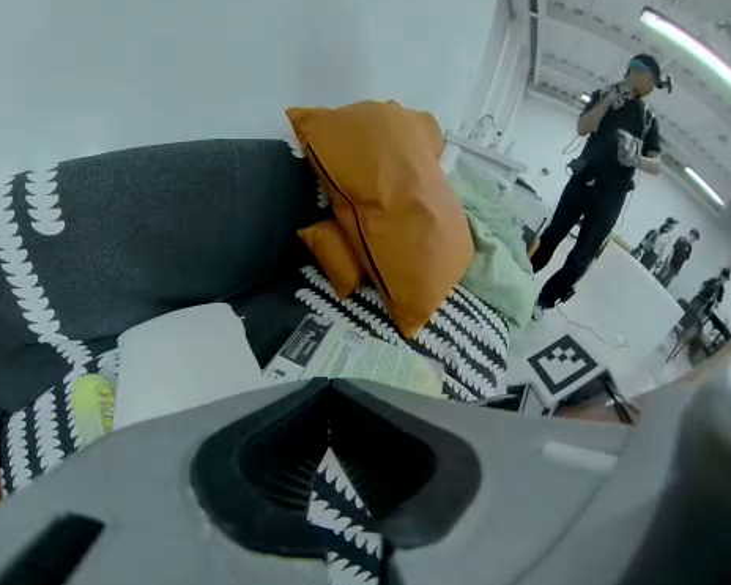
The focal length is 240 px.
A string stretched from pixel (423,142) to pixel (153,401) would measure 69.4 cm.
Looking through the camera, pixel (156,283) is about 28.8 cm away.
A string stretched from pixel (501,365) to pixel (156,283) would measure 72.5 cm.
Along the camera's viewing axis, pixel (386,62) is 52.0 cm out.
